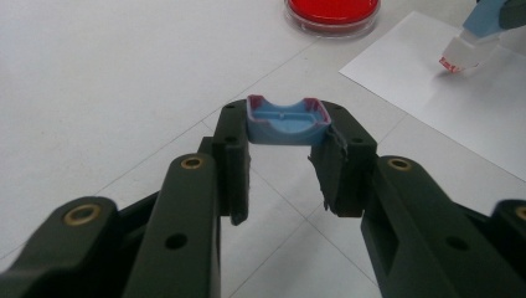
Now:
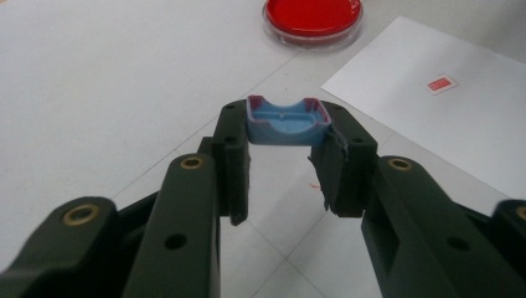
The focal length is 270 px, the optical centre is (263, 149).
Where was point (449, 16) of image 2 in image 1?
[462, 12]
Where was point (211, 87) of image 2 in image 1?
[234, 67]
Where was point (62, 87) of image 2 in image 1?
[91, 61]
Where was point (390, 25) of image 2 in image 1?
[405, 18]
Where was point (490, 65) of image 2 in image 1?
[500, 58]
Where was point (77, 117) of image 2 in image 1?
[106, 88]
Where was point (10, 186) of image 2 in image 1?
[45, 148]
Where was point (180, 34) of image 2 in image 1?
[204, 17]
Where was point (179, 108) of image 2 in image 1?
[204, 84]
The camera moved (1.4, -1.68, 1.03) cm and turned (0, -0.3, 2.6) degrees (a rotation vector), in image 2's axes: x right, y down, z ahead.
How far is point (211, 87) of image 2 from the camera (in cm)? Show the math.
In image 1: (234, 67)
Lens distortion: small
Without the rotation = (234, 67) rotated by (0, 0.3, -2.6) degrees = (232, 68)
Disparity in x = 232 - 211 = 21 px
Pixels from centre = 232 - 263 = -31 px
Depth = (focal length * move right - pixels from centre * move ahead) / disparity = (270 * 1.4 - (-31) * 1.03) / 21 = (378 - (-31.93)) / 21 = 409.93 / 21 = 19.5 cm
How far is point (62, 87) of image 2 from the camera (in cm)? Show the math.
In image 1: (91, 61)
Lens distortion: small
Without the rotation = (91, 61) rotated by (0, 0.3, -2.6) degrees = (89, 69)
Disparity in x = 89 - 62 = 27 px
Pixels from centre = 89 - 263 = -174 px
Depth = (focal length * move right - pixels from centre * move ahead) / disparity = (270 * 1.4 - (-174) * 1.03) / 27 = (378 - (-179.22)) / 27 = 557.22 / 27 = 20.6 cm
